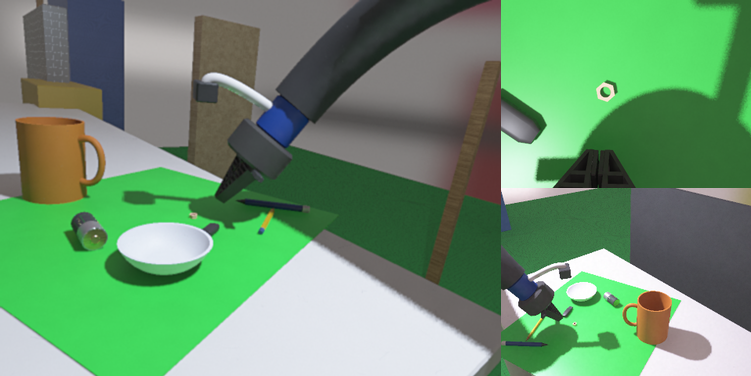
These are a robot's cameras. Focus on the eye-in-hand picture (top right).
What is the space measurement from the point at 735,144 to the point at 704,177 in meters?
0.027

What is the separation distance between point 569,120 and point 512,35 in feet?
0.190

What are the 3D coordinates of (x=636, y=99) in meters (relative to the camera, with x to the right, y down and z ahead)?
(0.006, 0.003, 0.157)

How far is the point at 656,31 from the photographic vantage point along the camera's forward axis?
160mm

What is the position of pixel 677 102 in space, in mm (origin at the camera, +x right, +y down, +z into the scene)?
(30, 5, 160)

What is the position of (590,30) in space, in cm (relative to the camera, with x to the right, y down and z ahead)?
(-2.1, -3.6, 15.5)

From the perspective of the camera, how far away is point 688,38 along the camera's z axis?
16.1 cm

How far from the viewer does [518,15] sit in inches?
5.96

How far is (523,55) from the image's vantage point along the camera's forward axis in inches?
5.95

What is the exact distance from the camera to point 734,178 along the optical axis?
0.162 meters

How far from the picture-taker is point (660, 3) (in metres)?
0.160

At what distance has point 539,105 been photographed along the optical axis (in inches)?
5.95

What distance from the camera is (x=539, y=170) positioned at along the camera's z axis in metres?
0.150

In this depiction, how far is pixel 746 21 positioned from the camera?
165 mm
